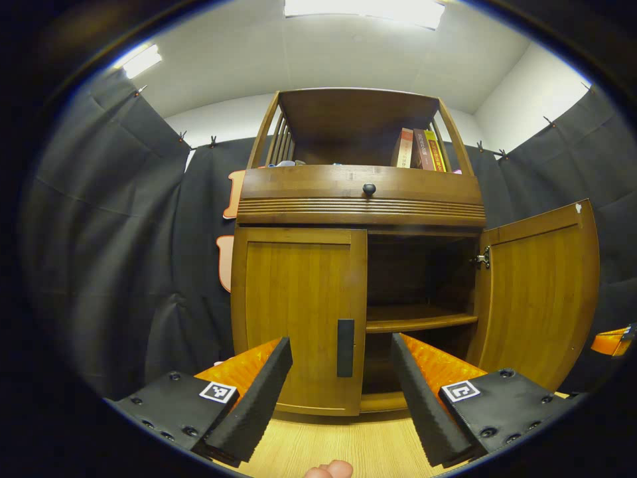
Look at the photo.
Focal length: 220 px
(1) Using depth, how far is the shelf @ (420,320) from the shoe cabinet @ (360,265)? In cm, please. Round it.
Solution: The distance is about 21 centimeters.
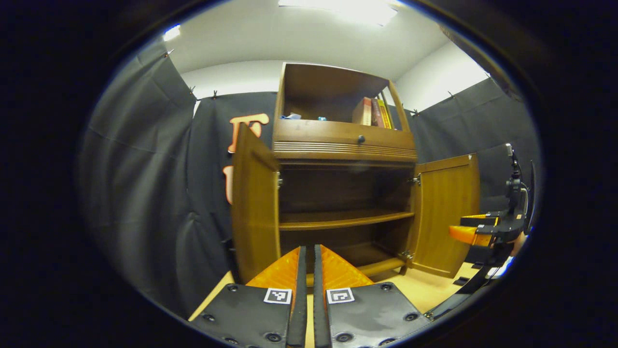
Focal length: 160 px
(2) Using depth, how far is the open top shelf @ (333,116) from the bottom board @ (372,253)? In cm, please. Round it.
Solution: The distance is about 95 centimeters.
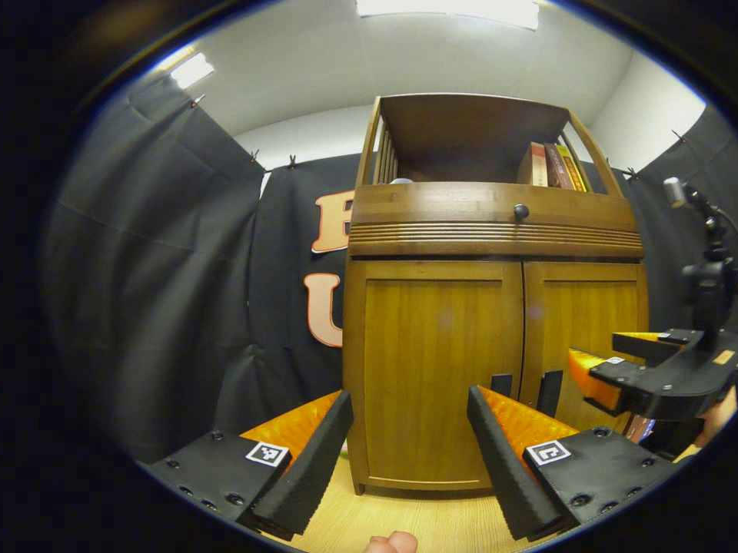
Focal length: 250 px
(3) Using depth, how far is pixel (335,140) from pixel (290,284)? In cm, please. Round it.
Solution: The distance is about 152 centimeters.
